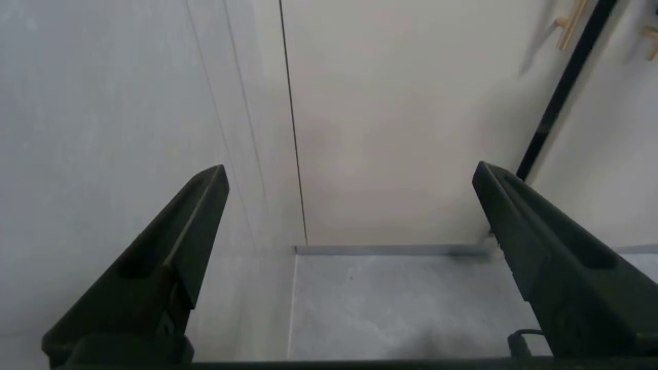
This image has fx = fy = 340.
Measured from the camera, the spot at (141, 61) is 181 mm away.
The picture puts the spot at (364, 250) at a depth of 833 mm.
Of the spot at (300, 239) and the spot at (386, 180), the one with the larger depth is the spot at (300, 239).
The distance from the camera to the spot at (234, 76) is 330 mm.
